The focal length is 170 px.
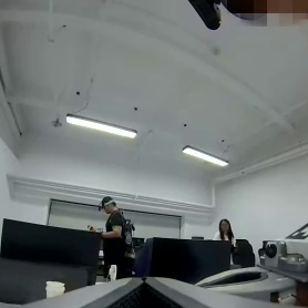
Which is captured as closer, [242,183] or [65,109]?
[65,109]

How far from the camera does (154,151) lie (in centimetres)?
451.0

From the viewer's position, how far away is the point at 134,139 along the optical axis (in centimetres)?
411.1

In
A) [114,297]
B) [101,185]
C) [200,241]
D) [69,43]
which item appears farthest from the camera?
[101,185]

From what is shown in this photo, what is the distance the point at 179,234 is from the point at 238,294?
16.760 ft

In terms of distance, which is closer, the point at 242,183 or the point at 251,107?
the point at 251,107

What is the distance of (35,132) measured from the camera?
12.377 feet

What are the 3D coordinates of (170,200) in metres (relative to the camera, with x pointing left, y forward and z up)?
(-0.450, 4.106, -1.189)

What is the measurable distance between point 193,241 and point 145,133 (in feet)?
10.553

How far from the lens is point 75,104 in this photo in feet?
9.747

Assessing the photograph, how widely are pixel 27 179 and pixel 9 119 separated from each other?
1.338 meters

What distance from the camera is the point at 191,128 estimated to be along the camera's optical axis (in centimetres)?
369.6

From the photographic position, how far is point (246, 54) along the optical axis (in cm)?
216.3

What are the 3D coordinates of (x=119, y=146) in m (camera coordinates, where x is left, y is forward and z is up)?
(0.934, 4.458, 0.209)

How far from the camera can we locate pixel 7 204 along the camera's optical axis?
2765 millimetres

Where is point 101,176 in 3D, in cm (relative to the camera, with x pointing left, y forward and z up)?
(129.9, 395.0, -53.7)

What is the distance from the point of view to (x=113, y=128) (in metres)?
2.851

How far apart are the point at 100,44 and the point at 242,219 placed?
4578 millimetres

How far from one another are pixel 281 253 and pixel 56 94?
3.580 m

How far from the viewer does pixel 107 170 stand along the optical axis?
13.358 feet

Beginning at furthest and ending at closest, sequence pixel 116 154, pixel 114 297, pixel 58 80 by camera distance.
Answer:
1. pixel 116 154
2. pixel 58 80
3. pixel 114 297

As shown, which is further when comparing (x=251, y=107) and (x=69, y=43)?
(x=251, y=107)

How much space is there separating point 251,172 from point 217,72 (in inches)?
108.73
